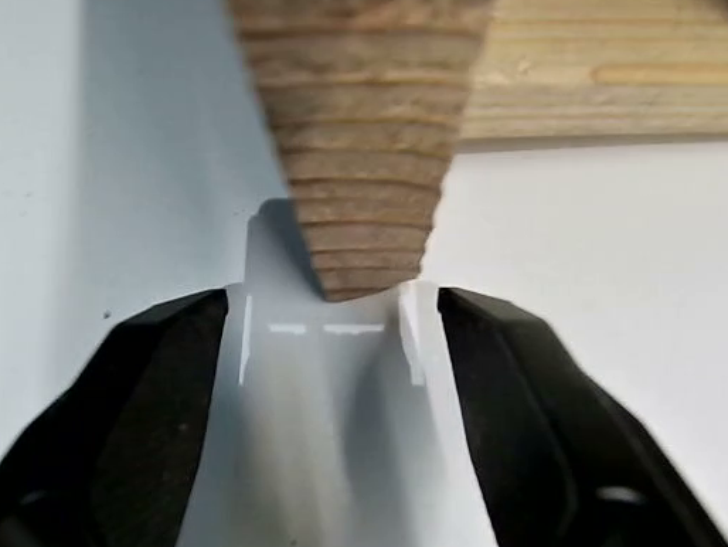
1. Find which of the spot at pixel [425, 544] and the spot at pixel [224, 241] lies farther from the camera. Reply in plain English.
My answer is the spot at pixel [224, 241].
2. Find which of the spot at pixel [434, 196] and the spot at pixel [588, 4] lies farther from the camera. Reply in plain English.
My answer is the spot at pixel [588, 4].
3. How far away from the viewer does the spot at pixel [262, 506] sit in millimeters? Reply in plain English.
The spot at pixel [262, 506] sits about 96 mm away.
